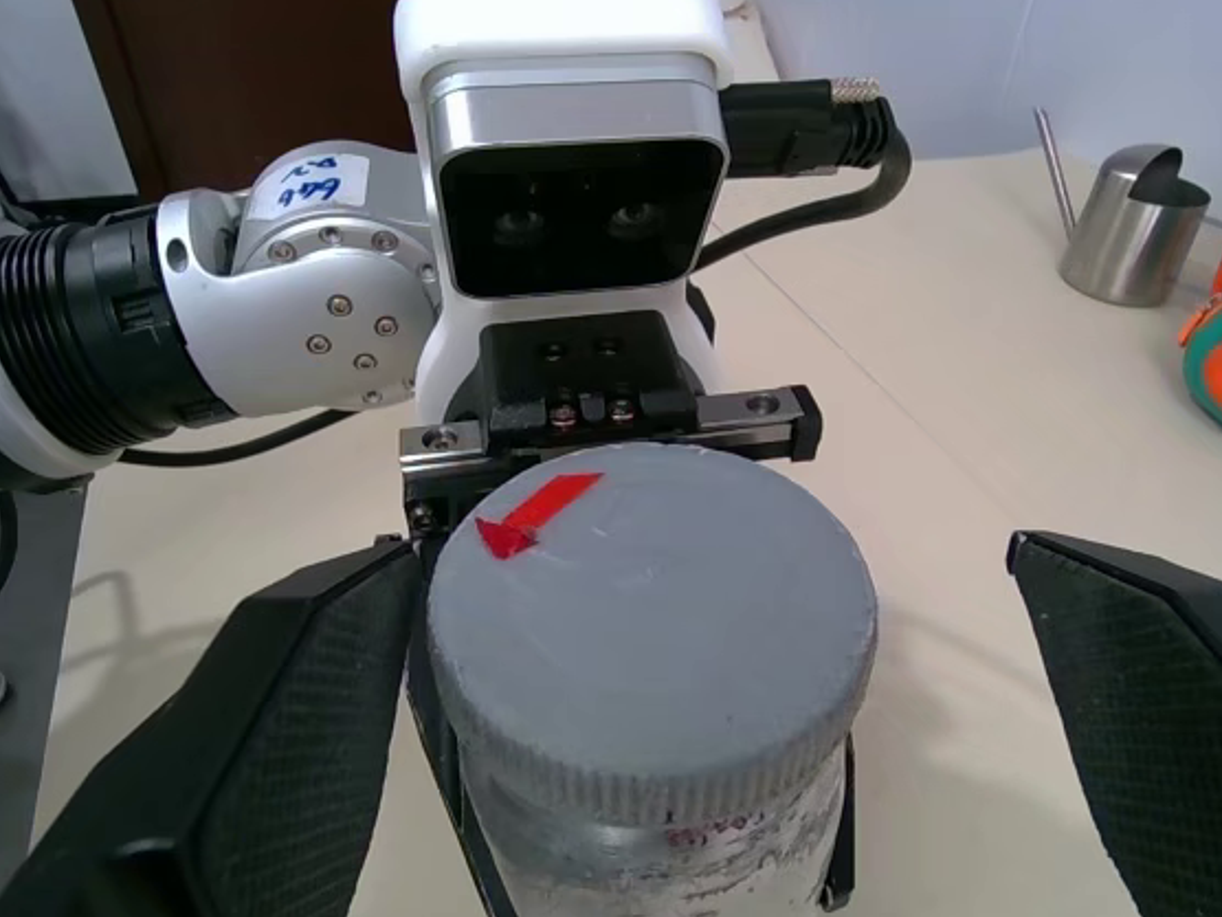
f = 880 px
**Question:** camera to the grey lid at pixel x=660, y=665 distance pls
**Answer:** Roughly 8.2 cm.

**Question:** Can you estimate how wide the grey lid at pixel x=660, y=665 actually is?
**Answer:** Roughly 4.3 cm.

